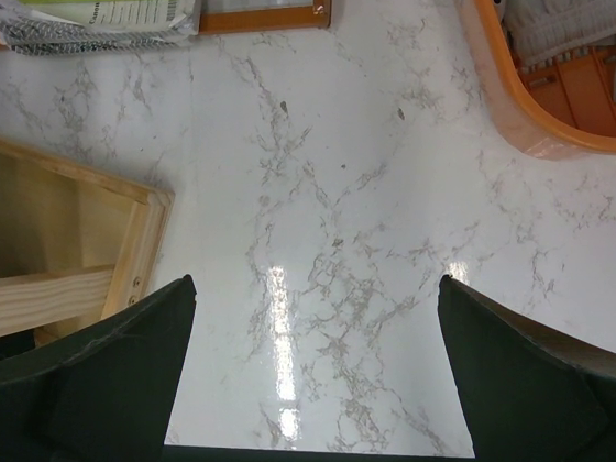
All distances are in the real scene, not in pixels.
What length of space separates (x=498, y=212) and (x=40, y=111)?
57.4 cm

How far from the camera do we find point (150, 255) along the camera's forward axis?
19.91 inches

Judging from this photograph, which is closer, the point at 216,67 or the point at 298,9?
the point at 298,9

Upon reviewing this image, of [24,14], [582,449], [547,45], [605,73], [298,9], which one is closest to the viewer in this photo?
[582,449]

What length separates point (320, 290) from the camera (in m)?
0.47

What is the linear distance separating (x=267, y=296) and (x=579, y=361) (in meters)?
0.42

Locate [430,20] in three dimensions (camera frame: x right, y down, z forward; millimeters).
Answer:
(128, -220, 440)

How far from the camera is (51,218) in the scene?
1.809 feet

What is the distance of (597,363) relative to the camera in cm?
7.5

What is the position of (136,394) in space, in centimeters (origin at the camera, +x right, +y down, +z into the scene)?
(-4.1, 3.9, 10.5)

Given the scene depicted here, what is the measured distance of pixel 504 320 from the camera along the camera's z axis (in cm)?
10.0

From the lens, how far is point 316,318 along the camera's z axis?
472 millimetres

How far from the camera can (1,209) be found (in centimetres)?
57.0

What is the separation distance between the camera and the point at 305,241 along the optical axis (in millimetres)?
474

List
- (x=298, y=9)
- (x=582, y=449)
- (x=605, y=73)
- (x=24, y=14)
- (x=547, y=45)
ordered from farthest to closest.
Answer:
(x=24, y=14) → (x=298, y=9) → (x=605, y=73) → (x=547, y=45) → (x=582, y=449)

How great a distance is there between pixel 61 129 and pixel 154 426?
0.55m

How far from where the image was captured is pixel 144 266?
1.640ft

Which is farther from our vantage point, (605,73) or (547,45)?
(605,73)

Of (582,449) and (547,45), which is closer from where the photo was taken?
(582,449)

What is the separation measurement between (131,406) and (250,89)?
439 millimetres

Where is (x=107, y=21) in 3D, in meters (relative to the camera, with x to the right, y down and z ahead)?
(-0.224, -0.235, 0.482)

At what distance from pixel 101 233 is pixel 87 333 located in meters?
0.48

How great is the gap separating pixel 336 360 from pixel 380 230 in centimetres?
14.9
